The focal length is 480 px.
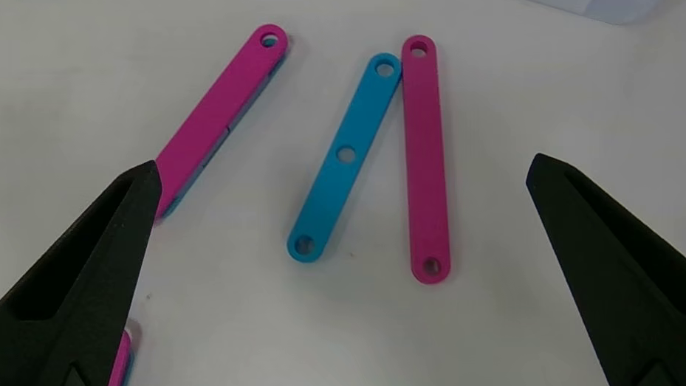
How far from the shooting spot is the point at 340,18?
26.8 cm

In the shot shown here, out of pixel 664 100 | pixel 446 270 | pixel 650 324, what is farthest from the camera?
pixel 664 100

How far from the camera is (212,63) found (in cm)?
26.5

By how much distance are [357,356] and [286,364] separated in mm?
34

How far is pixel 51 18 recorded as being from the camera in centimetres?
27.5

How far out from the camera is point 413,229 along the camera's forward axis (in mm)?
233

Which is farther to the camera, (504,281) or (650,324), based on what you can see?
(504,281)

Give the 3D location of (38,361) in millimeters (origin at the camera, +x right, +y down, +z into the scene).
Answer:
(-45, 25, 68)

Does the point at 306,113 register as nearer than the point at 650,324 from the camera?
No

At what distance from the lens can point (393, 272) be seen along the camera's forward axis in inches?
9.35

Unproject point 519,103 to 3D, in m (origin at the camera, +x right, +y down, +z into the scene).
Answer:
(0.090, -0.046, 0.255)

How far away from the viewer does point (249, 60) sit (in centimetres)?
25.3

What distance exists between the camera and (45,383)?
6.7 centimetres

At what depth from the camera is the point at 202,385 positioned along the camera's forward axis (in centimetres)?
22.8

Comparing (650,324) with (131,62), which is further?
(131,62)

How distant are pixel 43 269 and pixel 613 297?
0.106 meters

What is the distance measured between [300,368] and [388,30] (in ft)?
0.599

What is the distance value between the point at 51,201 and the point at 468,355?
230 mm

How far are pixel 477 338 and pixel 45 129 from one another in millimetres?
255

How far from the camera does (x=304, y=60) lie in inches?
10.37

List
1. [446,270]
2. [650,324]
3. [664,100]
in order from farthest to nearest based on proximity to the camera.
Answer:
[664,100] → [446,270] → [650,324]

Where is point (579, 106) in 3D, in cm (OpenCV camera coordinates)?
(12.0, -4.4, 25.3)

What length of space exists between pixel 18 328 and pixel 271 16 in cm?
23.3
